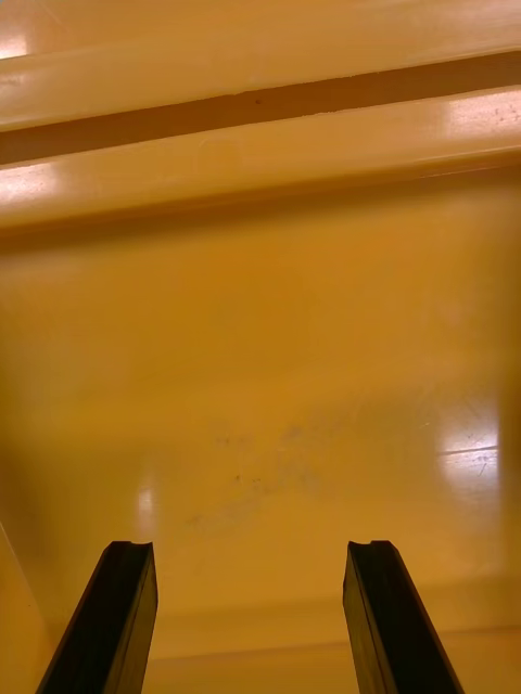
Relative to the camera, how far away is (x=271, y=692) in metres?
0.258

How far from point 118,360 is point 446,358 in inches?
6.05

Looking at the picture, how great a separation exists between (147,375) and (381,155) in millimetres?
137

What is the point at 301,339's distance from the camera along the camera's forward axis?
0.646 ft

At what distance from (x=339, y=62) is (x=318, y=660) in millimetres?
313

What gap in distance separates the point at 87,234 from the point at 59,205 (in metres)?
0.065

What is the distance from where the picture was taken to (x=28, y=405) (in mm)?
206

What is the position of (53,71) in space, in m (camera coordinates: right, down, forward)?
(-0.048, -0.067, 0.102)

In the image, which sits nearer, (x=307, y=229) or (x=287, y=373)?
(x=307, y=229)

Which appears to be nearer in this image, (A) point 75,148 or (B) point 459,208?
(A) point 75,148

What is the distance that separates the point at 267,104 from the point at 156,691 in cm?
32.5

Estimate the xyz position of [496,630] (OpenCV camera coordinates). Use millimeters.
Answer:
(154, 179, 266)

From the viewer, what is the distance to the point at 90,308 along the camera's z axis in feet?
0.623

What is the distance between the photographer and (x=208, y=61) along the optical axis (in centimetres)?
10.2

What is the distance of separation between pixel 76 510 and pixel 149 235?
0.151 m

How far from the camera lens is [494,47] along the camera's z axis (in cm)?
10.2

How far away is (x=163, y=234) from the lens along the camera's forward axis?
18.0cm

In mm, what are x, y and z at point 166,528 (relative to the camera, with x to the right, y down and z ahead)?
(-46, 99, 233)

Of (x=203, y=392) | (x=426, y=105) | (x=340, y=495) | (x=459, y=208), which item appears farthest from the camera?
(x=340, y=495)

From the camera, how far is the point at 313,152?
11.4 centimetres

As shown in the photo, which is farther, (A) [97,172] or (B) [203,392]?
(B) [203,392]

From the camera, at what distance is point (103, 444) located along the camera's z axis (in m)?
0.214

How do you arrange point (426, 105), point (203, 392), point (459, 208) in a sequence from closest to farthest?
point (426, 105) → point (459, 208) → point (203, 392)
